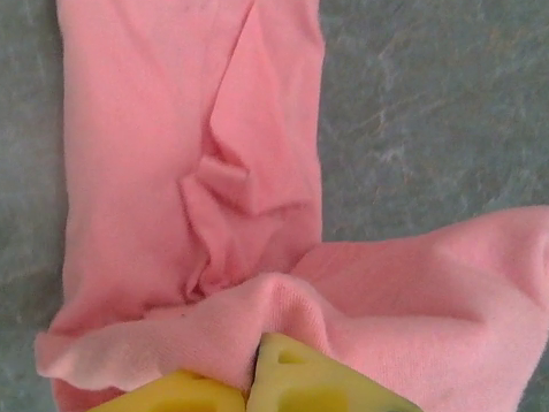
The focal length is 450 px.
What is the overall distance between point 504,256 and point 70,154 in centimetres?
18.6

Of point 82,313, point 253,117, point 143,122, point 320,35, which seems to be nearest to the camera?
point 82,313

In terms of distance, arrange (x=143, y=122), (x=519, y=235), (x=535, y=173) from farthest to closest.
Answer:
(x=535, y=173) > (x=143, y=122) > (x=519, y=235)

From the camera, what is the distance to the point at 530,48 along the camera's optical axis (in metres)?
0.46

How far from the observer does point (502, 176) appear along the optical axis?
1.397ft

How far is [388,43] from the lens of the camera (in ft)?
1.15

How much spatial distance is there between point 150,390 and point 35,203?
171 millimetres

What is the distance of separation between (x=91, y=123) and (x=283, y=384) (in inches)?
7.00

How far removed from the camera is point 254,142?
262 mm

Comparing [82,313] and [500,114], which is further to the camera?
[500,114]

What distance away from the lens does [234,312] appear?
3.48 inches

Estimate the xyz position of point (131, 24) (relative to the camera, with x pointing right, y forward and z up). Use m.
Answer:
(-0.073, 0.224, 0.093)

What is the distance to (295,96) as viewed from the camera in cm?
28.7

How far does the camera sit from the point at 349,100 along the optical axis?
326 millimetres

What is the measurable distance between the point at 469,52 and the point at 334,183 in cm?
20.0

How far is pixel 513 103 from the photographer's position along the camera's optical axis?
44.3 cm

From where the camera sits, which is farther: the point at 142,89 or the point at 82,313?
the point at 142,89

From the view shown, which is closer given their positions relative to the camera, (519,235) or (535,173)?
(519,235)

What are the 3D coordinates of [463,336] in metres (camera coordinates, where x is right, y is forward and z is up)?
(0.051, 0.126, -0.035)

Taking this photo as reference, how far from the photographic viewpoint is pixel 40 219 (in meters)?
0.21

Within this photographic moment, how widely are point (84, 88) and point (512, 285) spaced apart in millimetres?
194

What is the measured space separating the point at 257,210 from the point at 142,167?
0.07m

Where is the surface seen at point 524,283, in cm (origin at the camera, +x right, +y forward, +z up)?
(7.5, 14.2, -2.3)
